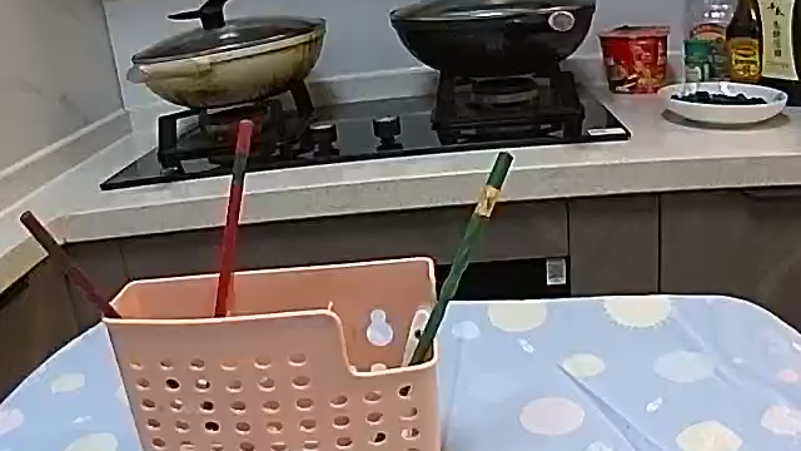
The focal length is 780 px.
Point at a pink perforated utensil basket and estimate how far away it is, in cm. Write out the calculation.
Position in the image: (303, 360)
Edge pixels: (132, 411), (437, 388)
Size in pixels = √((437 - 132)² + (411 - 388)²) = 306 px
Real size ≈ 18.0 cm
Distance = focal length · real size / size in pixels = 780 · 18.0 / 306 = 45.9 cm
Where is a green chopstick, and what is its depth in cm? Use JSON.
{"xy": [463, 258], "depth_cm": 43.5}
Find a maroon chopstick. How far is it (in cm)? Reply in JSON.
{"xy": [227, 263], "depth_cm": 46.9}
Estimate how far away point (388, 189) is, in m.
0.942
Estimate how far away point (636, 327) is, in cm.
62.5
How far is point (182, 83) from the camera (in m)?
1.146
